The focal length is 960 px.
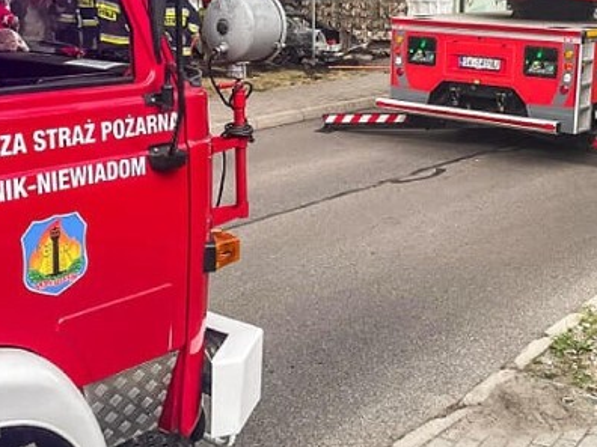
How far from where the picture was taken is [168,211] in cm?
319

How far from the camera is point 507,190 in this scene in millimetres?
9472

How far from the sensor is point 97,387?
3.09 m

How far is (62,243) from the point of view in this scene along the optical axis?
2.88m

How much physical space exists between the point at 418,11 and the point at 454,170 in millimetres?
11098

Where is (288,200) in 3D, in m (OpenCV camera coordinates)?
(-0.09, -0.22, 9.01)

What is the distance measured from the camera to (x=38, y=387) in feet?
8.80

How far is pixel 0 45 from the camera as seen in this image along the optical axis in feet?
10.0

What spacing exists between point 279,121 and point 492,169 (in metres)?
3.83

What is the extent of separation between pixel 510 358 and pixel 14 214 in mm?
3566

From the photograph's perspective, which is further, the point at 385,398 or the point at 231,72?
the point at 385,398

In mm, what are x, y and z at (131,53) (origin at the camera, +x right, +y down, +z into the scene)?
(-519, -533, 3009)

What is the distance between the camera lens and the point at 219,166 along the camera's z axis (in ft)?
30.7

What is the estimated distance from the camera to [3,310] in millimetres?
2747

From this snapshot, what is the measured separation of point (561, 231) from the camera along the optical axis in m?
8.12

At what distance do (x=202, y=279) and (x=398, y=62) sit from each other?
8424 millimetres

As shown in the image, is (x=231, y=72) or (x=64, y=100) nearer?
(x=64, y=100)

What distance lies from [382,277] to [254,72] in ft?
36.1

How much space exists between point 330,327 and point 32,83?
3509 mm

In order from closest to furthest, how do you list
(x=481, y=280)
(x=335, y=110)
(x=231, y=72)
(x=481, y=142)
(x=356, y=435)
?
(x=231, y=72)
(x=356, y=435)
(x=481, y=280)
(x=481, y=142)
(x=335, y=110)

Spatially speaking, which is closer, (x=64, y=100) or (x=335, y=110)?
(x=64, y=100)

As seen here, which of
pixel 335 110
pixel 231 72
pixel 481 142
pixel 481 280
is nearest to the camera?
pixel 231 72

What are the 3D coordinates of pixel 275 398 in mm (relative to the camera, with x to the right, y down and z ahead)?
(-115, 899, 5134)
